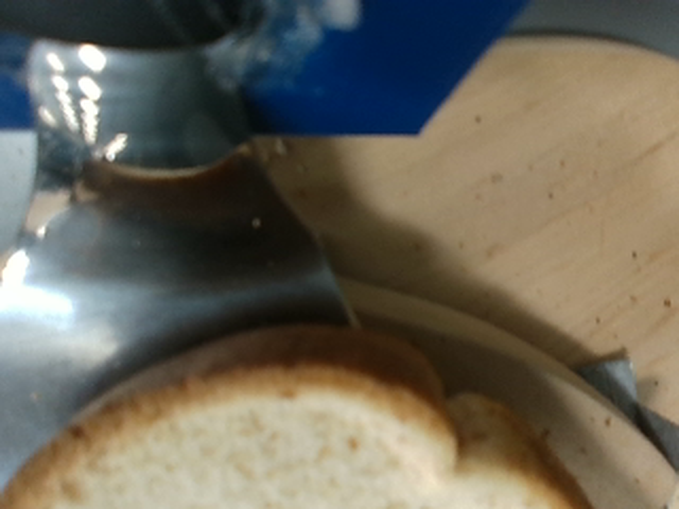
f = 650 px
Q: For this photo, is the crusted bread slice at 255,435 or the surface at 595,334 closer to the camera?
A: Pretty sure it's the crusted bread slice at 255,435.
Q: the depth at the metal spatula at 149,255? Give it in mm.
A: Around 77 mm.
Q: what is distance of the surface at 274,420 to the camera
Give it in mm.
A: Roughly 80 mm from the viewpoint.
Q: Is the surface at 654,357 less than 58 mm away from where the picture was taken? Yes or no?
A: No.
